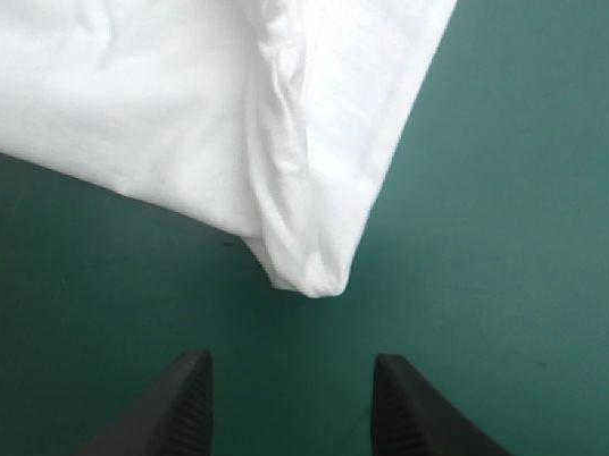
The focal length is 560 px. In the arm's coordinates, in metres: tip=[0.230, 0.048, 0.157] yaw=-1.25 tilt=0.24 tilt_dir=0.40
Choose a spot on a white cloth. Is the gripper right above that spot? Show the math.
White cloth: at (248, 116)
Where the gripper would land: (293, 309)
Gap right in the picture ≈ -0.017 m
Gap up in the picture ≈ 0.067 m
Picture right, in the arm's axes = (cos(yaw), sin(yaw)) = (cos(-1.25), sin(-1.25)) = (0.315, -0.949)
Picture up, in the arm's axes = (-sin(yaw), cos(yaw)) = (0.949, 0.315)
Move = gap right × picture right + gap up × picture up = -0.017 × (0.315, -0.949) + 0.067 × (0.949, 0.315) = (0.058, 0.037) m
Goal = tip + move = (0.230, 0.048) + (0.058, 0.037) = (0.288, 0.085) m
Length of the move = √(0.058² + 0.037²) = 0.069 m
Lined up (within 0.02 m)? 0.069 ≥ 0.02, so no
